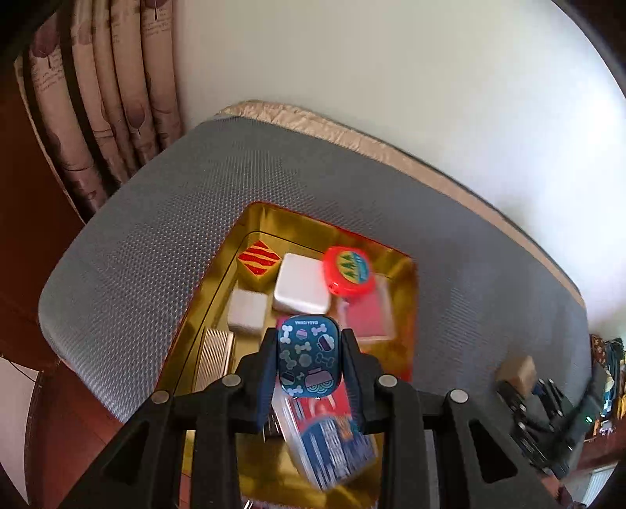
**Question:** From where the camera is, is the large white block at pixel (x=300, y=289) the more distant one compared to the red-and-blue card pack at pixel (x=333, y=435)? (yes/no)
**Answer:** Yes

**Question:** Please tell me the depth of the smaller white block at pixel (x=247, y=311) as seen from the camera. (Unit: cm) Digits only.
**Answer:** 18.8

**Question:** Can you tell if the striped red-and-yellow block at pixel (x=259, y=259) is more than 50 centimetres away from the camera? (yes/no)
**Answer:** No

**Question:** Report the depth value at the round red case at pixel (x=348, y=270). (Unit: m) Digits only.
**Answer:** 0.210

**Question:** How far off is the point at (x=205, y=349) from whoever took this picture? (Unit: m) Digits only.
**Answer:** 0.173

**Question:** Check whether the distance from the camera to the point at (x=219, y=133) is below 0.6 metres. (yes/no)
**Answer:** Yes

